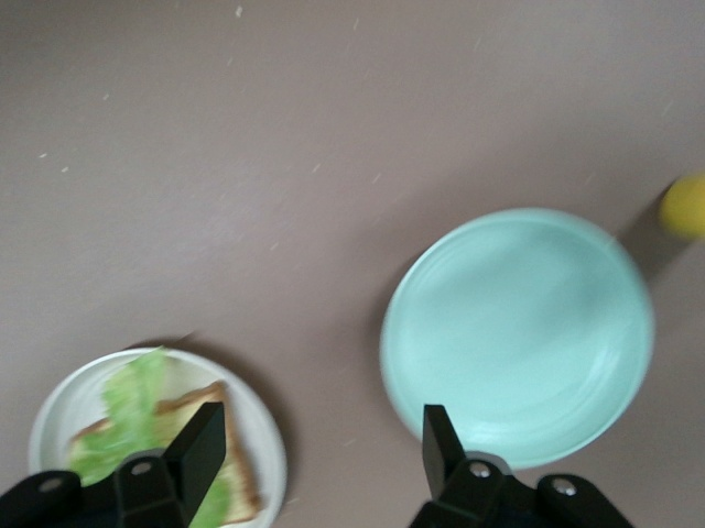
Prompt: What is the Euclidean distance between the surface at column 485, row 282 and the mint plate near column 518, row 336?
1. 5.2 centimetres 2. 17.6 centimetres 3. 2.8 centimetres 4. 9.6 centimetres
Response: 1.

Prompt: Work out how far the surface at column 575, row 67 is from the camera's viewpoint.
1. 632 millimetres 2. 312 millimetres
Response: 2.

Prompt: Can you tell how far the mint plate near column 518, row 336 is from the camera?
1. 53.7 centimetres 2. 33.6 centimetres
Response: 2.

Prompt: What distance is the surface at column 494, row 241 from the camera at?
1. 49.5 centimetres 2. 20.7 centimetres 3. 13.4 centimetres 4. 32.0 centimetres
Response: 4.

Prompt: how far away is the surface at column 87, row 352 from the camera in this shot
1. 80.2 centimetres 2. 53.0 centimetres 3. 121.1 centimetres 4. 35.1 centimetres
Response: 4.

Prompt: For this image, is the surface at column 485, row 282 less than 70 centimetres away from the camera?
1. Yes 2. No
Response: 1.

